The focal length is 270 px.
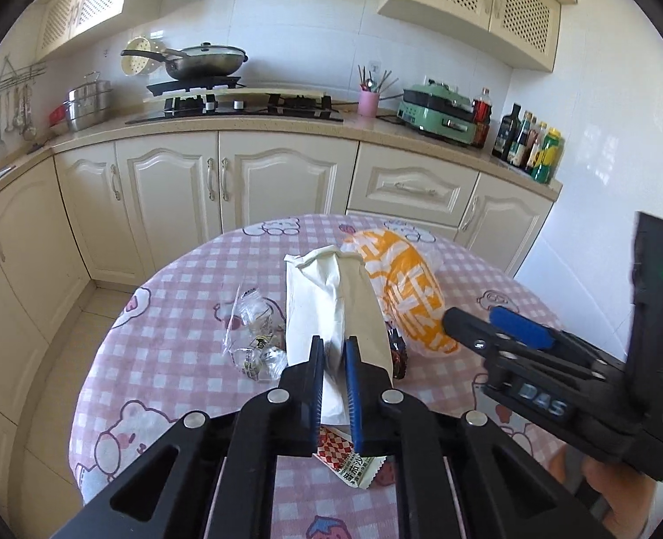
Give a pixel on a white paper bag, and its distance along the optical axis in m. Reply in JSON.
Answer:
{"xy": [328, 299], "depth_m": 0.124}

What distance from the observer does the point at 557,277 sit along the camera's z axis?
0.785 metres

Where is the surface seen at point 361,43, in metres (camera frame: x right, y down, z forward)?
(0.135, -1.023, 0.912)

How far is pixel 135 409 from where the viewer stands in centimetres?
14.8

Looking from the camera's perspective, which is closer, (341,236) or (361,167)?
(341,236)

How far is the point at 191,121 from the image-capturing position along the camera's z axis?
0.626 meters

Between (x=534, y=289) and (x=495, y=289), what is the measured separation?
851 mm

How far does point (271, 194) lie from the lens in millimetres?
804

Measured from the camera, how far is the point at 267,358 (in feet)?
0.651

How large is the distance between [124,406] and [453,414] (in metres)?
0.268

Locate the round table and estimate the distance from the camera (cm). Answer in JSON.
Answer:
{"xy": [170, 372], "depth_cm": 18.1}

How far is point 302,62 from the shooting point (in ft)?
3.170

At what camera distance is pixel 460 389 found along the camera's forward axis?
0.685 feet

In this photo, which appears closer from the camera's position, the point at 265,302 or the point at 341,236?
the point at 265,302

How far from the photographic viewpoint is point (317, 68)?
99.0cm

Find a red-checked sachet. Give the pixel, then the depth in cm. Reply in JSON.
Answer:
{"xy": [346, 461], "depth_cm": 15.0}

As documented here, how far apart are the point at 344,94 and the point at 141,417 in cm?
132.1

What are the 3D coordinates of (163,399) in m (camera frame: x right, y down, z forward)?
(-0.130, 0.098, 0.162)

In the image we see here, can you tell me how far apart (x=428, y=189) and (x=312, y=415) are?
0.845m

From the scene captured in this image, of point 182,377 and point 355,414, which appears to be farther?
point 182,377
